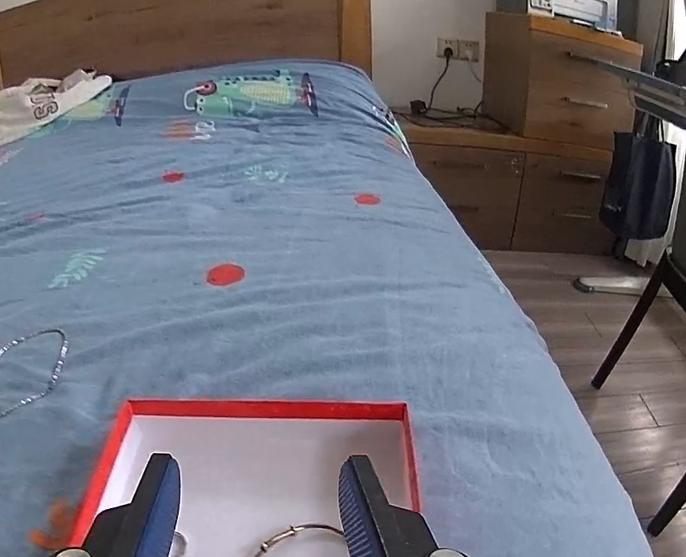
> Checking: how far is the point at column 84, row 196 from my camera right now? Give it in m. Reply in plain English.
From the look of it, the point at column 84, row 196 is 0.78 metres from the camera.
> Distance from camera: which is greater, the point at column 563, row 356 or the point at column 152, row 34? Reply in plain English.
Between the point at column 152, row 34 and the point at column 563, row 356, the one that lies farther from the camera is the point at column 152, row 34.
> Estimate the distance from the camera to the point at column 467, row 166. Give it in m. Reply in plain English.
Relative to the camera, the point at column 467, row 166 sits at a depth of 1.60 metres.
